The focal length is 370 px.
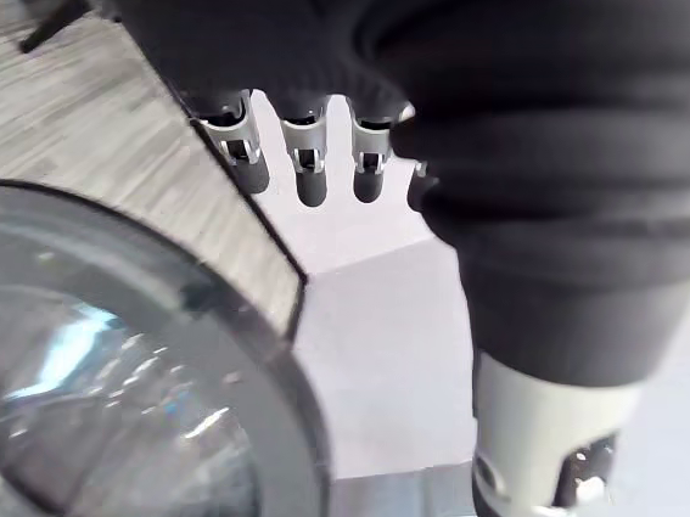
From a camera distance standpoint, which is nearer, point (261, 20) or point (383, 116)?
point (261, 20)

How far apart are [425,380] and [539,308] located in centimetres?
112.1

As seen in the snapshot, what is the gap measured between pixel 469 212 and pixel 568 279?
0.062 ft

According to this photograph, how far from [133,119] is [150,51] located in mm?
1158

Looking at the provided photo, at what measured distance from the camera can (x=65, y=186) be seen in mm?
812

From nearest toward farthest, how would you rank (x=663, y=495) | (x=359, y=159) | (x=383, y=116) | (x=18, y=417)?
(x=383, y=116), (x=359, y=159), (x=18, y=417), (x=663, y=495)

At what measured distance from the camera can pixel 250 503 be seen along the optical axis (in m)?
0.292

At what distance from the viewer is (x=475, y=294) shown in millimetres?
72

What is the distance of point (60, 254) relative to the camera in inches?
7.09

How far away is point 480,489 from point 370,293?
54.81 inches

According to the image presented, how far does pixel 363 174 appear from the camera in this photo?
0.174 m

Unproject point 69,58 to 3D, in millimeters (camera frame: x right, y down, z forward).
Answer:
(-668, -485, 909)

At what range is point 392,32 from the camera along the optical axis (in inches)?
2.41

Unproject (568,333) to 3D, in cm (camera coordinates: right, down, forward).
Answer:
(3.7, 1.2, 6.1)

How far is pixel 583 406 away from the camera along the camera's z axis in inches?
2.52

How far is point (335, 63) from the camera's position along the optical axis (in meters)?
0.078

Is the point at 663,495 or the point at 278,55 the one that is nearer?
the point at 278,55

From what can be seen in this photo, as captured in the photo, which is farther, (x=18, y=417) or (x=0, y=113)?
(x=0, y=113)

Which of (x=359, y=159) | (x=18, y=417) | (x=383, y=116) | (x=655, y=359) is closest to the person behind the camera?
(x=655, y=359)

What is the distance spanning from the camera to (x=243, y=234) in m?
1.411

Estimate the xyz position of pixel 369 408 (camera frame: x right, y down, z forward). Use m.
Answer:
(0.076, 0.452, 1.107)

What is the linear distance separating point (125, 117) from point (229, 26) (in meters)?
1.162

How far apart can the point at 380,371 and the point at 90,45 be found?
1.227 m
